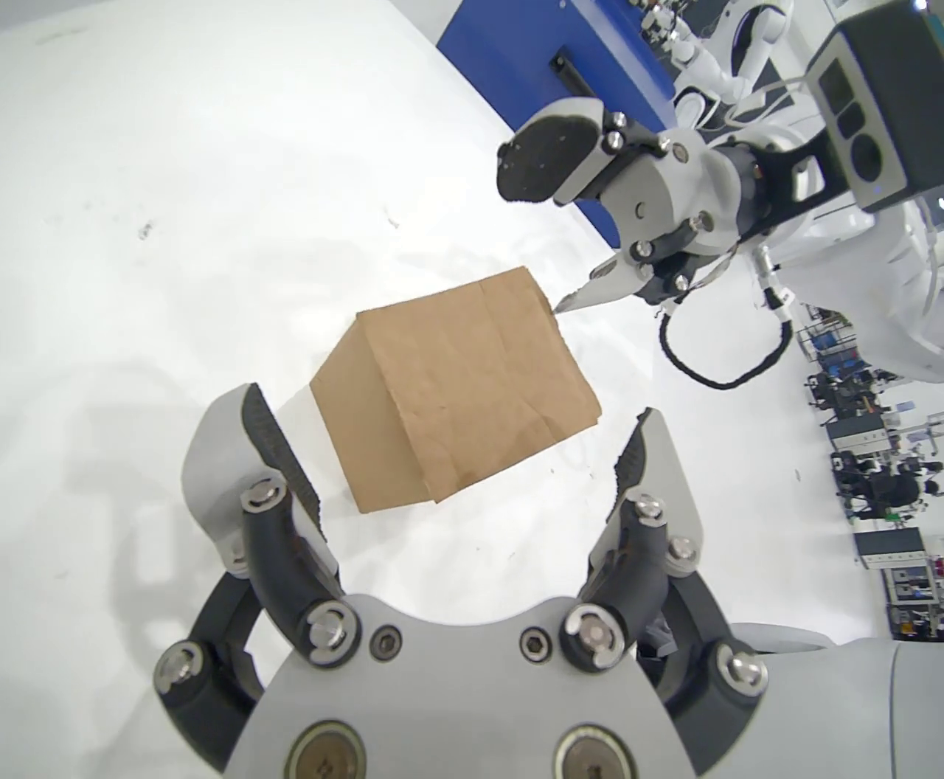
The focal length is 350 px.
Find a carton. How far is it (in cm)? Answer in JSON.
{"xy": [473, 369], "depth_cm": 14.6}
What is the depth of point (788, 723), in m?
0.262
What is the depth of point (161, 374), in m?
0.159
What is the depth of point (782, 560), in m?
2.736
